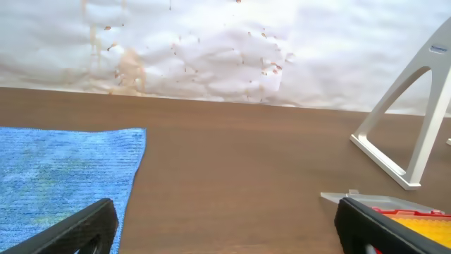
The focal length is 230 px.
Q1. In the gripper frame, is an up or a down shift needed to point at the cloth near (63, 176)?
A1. Down.

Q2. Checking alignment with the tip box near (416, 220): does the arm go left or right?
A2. Right.

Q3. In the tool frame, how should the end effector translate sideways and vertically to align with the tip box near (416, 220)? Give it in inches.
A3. 8.5 in right, 5.3 in down.

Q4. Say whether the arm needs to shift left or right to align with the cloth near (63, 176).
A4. Left.

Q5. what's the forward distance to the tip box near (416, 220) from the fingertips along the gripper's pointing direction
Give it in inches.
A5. 5.0 in.

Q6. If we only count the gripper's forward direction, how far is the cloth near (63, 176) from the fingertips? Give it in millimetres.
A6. 167 mm.

